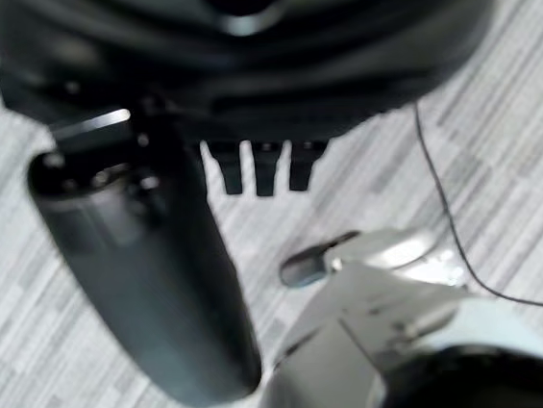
Where along the depth axis is pixel (516, 345), counting from the camera, in m? Return JSON.
=> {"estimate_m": 0.086}
distance from camera to pixel (341, 362), in m? Return JSON.
=> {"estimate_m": 0.105}
Roughly how much farther back than pixel (254, 21) is pixel (41, 275), in m? Return JSON.
=> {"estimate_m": 0.590}
